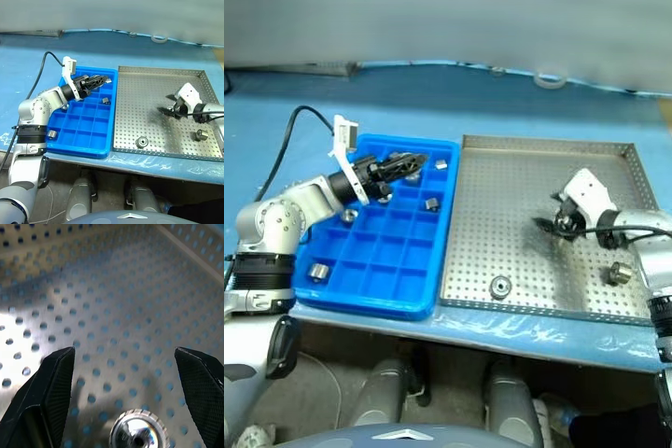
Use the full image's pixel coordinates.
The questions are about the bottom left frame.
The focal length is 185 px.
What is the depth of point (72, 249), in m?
0.229
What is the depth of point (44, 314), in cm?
17.7
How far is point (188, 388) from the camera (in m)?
0.088
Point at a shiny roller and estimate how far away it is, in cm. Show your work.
Location: (136, 429)
Opposite edges: (111, 428), (166, 428)
Size in the image = 166 - 111 = 55 px
True size ≈ 4.0 cm
Distance = focal length · true size / size in the image = 185 · 4.0 / 55 = 13.5 cm
